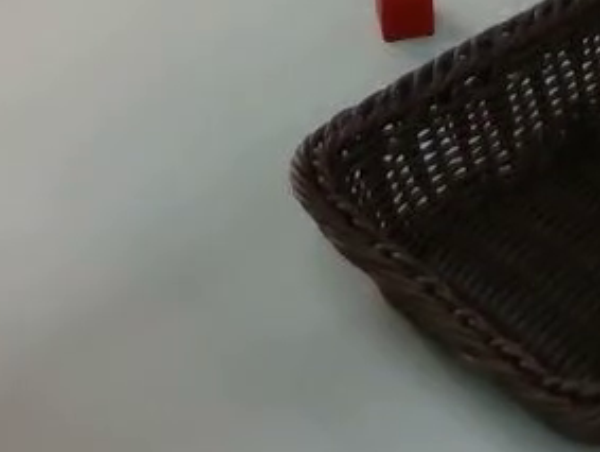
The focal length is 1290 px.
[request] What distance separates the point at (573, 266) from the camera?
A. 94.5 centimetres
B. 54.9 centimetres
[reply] B. 54.9 centimetres
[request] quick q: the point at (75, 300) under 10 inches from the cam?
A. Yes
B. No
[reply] B. No
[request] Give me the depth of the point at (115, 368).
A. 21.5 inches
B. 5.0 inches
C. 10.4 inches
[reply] A. 21.5 inches
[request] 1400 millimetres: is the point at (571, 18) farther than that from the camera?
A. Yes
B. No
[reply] B. No
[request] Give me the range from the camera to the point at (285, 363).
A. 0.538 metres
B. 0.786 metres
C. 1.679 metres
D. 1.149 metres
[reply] A. 0.538 metres
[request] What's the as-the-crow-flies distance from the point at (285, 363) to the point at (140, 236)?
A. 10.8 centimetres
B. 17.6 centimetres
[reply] A. 10.8 centimetres
